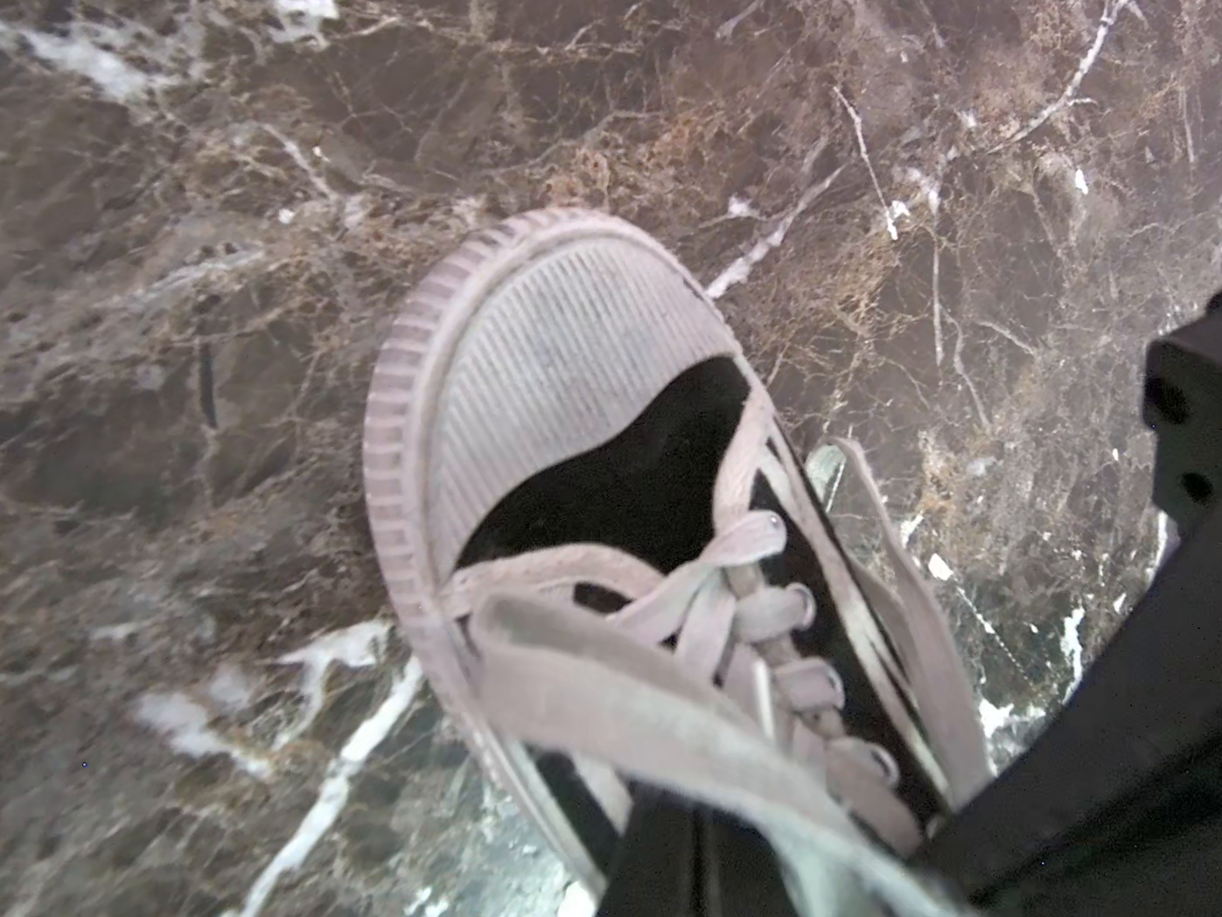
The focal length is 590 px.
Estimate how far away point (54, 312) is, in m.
0.11
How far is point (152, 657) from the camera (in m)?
0.12
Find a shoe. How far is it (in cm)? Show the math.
Pixel: (645, 621)
Edges: (466, 740), (802, 472)
Size in the image = √((802 - 466)² + (740 - 472)²) = 430 px
Real size ≈ 8.6 cm
Depth = focal length × real size / size in the image = 590 × 8.6 / 430 = 11.8 cm
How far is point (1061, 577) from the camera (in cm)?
24.2
